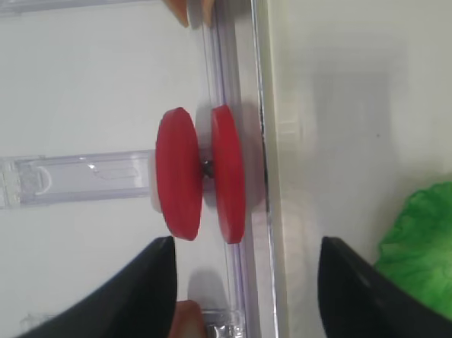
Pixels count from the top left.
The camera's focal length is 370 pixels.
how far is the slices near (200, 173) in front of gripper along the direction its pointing 5.3 inches.
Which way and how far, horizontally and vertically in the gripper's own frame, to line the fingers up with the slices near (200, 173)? Move 1.2 inches to the left and 1.1 inches down.
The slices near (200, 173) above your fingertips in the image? Yes.
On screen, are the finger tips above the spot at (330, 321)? Yes.
